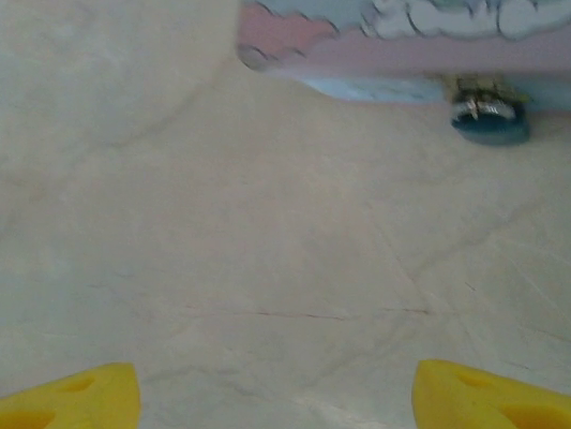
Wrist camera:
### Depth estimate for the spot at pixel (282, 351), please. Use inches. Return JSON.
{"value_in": 9.6}

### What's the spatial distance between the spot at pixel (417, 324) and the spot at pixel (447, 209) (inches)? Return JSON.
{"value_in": 2.2}

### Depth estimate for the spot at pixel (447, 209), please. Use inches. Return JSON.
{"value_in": 7.6}

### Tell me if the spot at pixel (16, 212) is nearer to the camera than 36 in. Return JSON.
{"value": true}

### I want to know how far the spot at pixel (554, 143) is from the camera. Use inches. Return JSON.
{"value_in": 6.7}

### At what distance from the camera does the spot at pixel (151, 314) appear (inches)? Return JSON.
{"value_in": 12.3}

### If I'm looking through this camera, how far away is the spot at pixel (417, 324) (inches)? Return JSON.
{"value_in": 7.9}

